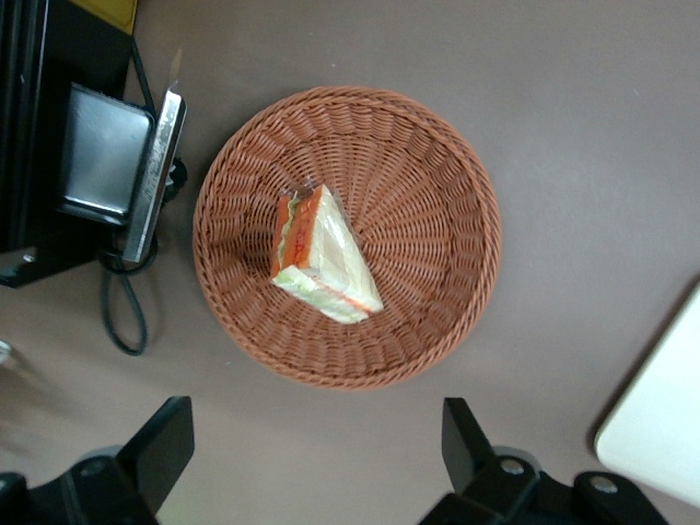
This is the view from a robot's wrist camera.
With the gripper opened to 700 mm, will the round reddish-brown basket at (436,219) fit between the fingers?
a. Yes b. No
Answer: a
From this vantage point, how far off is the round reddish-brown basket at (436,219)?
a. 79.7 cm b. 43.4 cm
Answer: b
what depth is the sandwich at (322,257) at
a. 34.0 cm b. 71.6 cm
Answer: a
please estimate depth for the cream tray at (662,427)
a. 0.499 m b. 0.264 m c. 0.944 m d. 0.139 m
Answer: a
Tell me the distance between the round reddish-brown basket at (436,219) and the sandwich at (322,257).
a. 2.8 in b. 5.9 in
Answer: b
